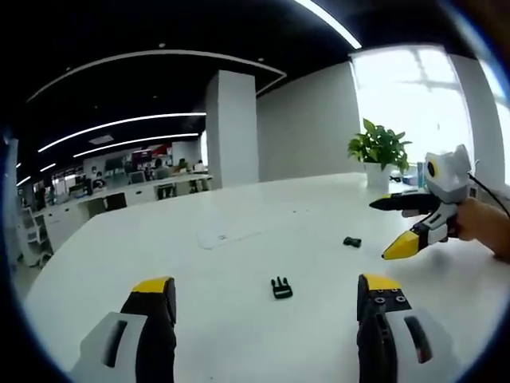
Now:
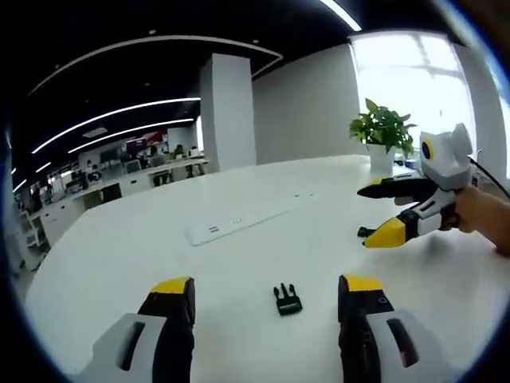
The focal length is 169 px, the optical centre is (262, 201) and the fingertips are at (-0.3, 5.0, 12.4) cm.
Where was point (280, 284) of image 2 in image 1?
[277, 277]
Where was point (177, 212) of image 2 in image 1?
[186, 222]
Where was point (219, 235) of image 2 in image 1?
[226, 241]
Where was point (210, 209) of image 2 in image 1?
[217, 220]
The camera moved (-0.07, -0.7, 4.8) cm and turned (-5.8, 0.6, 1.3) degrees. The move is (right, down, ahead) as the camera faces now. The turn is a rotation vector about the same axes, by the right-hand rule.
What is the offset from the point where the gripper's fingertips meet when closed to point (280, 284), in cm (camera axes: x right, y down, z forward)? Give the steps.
Match in image 1: (277, 277)
Lens distortion: small
Without the rotation = (277, 277) rotated by (5.8, -0.6, -1.3) degrees = (276, 257)
Disparity in y = 257 - 284 = -27 px
Pixels from centre = 257 - 201 = 56 px
Depth = (focal length × move down - pixels from centre × move ahead) / disparity = (169 × (-0.7) - 56 × 4.8) / (-27) = (-118.3 - 268.8) / (-27) = -387.1 / (-27) = 14.3 cm
Right of the camera ≈ 1.7 cm
Down from the camera ≈ 7.8 cm
Offset = (right, down, depth) - fingertips = (1.7, 7.8, 14.3) - (-0.3, 5.0, 12.4) = (2.0, 2.8, 1.9) cm
Between the fingers? no
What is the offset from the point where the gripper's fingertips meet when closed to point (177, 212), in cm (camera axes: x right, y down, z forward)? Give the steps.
Match in image 1: (186, 222)
Lens distortion: small
Without the rotation = (186, 222) rotated by (5.8, -0.6, -1.3) degrees = (185, 207)
Disparity in x = 185 - 177 = 8 px, too small to triangulate
Depth ≈ 32.5 cm
Right of the camera ≈ -18.1 cm
Down from the camera ≈ 2.5 cm
Offset = (right, down, depth) - fingertips = (-18.1, 2.5, 32.5) - (-0.3, 5.0, 12.4) = (-17.8, -2.5, 20.1) cm
Between the fingers? no
